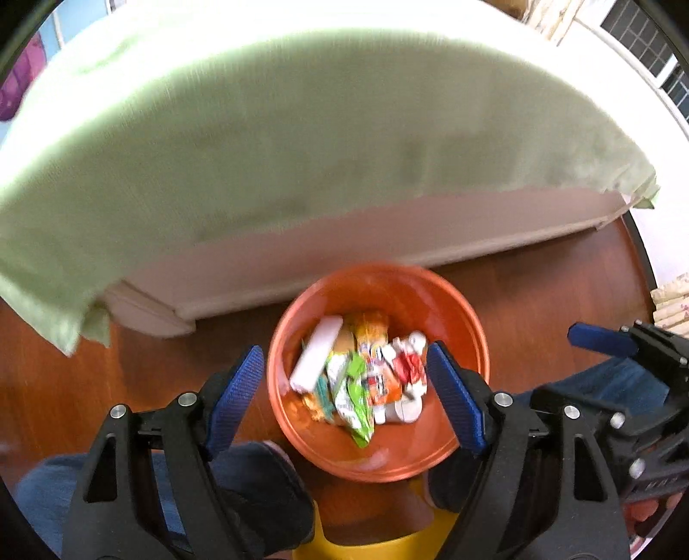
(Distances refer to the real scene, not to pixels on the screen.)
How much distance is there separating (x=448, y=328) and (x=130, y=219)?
14.23 inches

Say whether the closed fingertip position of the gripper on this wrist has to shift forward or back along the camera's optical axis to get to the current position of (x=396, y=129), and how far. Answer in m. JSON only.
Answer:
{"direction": "forward", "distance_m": 0.021}

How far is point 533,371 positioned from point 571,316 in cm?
27.6

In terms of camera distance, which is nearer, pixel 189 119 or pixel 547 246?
pixel 189 119

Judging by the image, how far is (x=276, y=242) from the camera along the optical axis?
28.3cm

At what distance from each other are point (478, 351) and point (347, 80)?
29.0 centimetres

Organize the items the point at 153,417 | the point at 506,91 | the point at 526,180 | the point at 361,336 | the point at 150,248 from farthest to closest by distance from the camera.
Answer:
the point at 361,336
the point at 526,180
the point at 150,248
the point at 506,91
the point at 153,417

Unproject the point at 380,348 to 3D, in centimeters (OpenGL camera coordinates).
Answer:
(4.8, -9.5, -36.1)

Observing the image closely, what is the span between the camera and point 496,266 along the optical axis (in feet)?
2.060

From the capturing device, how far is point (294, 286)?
431 mm

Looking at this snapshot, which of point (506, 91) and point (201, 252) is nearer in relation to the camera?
point (506, 91)

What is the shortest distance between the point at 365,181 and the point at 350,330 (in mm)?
253

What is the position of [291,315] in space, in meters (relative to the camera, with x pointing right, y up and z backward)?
(-0.052, -0.033, -0.247)

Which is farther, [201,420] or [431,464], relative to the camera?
[431,464]

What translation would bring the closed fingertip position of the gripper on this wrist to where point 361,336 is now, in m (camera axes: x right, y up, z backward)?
(0.022, -0.047, -0.255)

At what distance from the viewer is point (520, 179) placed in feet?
0.801

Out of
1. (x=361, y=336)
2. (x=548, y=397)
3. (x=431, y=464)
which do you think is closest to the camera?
(x=548, y=397)

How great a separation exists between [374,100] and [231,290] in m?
0.335

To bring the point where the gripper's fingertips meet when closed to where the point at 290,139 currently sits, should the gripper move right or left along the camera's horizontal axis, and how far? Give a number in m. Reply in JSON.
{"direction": "left", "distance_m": 0.033}

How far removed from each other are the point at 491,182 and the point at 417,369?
0.254m

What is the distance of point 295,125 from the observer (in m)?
0.128

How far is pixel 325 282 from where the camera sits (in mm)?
266

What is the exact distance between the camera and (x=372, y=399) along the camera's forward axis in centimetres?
33.8

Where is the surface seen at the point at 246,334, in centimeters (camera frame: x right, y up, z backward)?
(-19.4, -10.3, -48.2)

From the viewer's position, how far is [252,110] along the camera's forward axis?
109 mm

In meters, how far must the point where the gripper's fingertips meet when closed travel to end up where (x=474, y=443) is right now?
0.080

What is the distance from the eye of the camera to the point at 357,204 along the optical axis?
225mm
